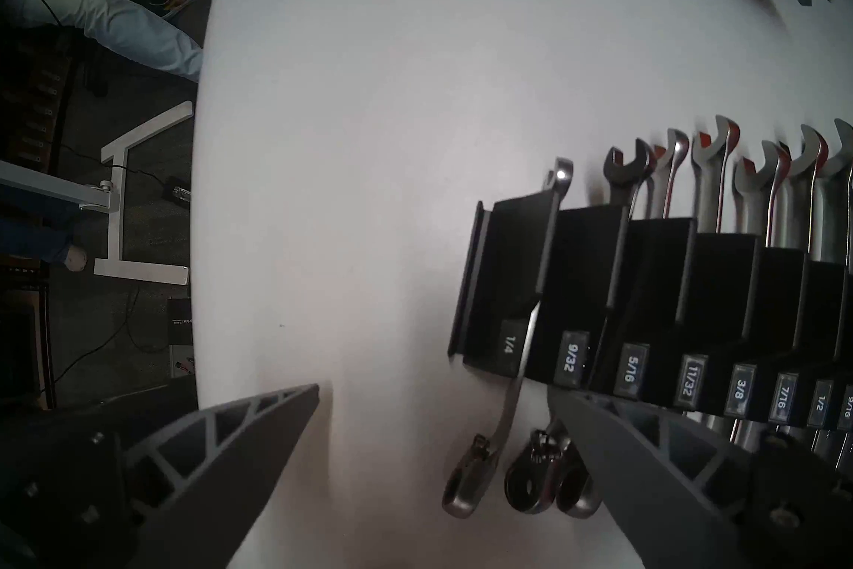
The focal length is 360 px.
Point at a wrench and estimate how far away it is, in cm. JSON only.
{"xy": [623, 179], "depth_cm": 11.8}
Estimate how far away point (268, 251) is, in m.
0.138
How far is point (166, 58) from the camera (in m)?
0.950
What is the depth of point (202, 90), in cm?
14.6
